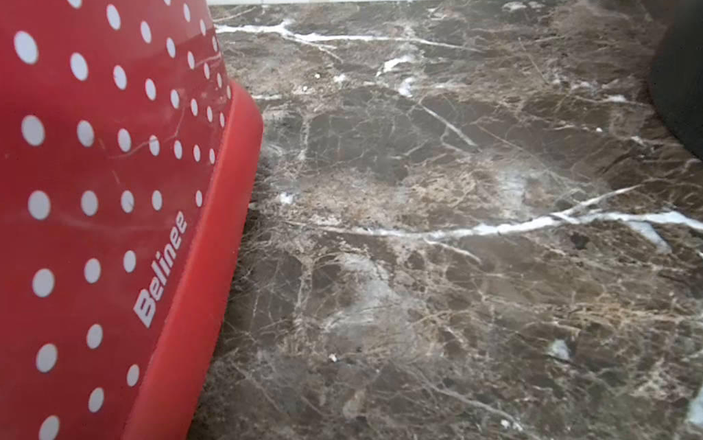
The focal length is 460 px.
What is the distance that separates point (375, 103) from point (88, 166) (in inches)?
8.07

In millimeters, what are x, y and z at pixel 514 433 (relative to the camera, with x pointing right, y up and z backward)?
(57, -72, -174)

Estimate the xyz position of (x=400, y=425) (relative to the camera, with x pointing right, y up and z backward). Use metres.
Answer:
(0.017, -0.072, -0.173)

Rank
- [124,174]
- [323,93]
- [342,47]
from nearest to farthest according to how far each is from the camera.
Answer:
[124,174], [323,93], [342,47]

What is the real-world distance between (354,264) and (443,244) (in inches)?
1.68

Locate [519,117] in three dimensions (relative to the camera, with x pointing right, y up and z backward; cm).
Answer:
(9.2, 5.4, -28.5)

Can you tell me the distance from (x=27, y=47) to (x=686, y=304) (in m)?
0.246

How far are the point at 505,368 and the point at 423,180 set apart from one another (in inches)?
3.89

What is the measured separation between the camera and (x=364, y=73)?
0.315m

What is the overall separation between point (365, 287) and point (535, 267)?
0.246 feet

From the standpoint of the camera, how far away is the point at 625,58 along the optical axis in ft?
1.052

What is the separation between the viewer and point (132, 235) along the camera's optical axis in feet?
0.432

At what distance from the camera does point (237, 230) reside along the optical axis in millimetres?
203

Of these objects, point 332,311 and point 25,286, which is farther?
point 332,311

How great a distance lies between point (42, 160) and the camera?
99 millimetres

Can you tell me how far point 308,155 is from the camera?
10.42 inches

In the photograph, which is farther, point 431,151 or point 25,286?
point 431,151

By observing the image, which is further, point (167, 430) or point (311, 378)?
point (311, 378)

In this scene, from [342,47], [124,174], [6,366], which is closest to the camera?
[6,366]

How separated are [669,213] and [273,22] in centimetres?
27.5

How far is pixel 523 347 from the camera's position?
195 millimetres

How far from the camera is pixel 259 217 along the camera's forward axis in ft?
0.769

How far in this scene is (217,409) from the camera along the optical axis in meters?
0.173
